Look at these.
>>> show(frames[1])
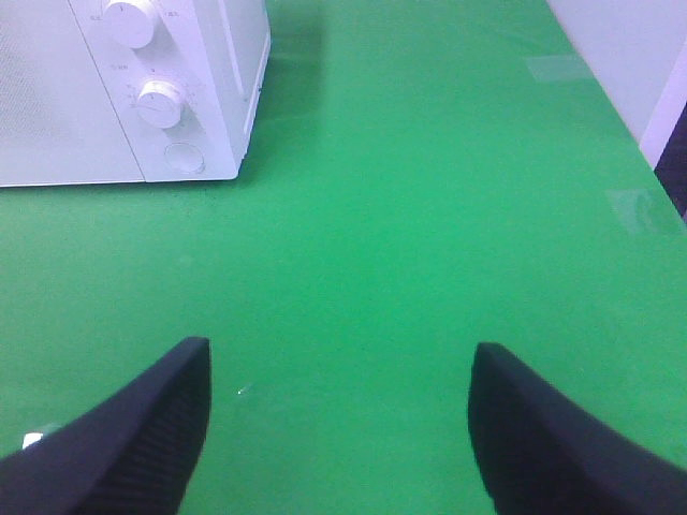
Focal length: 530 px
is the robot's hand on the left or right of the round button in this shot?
Right
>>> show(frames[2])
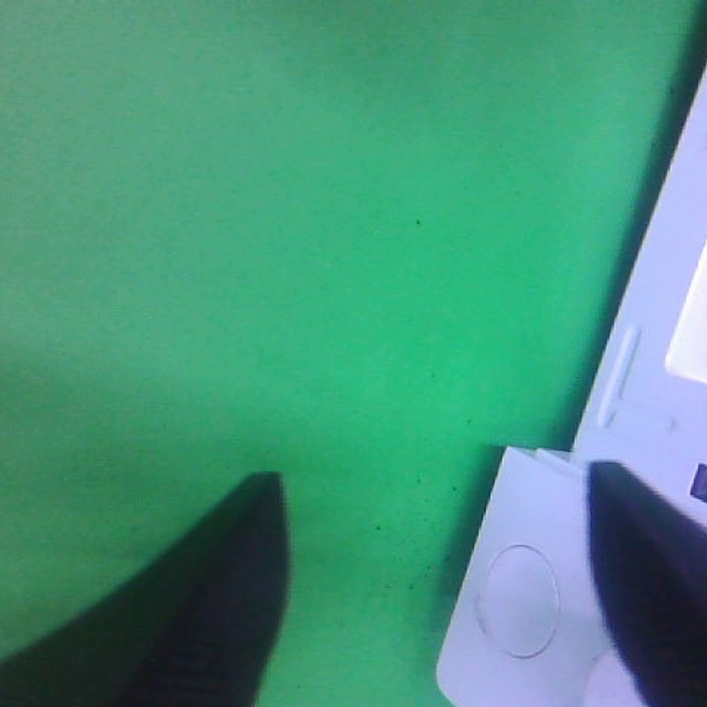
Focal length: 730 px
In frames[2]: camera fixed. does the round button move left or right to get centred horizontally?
Left
